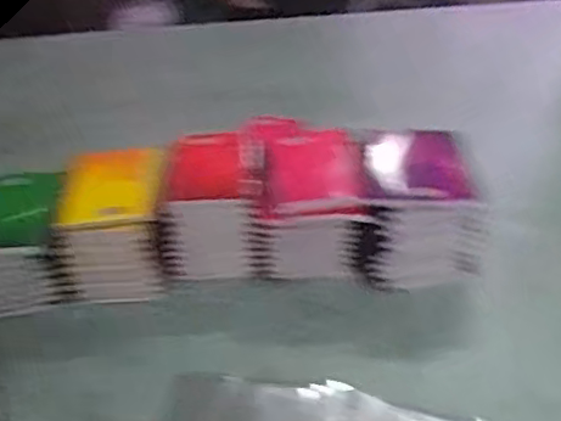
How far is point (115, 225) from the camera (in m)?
0.788
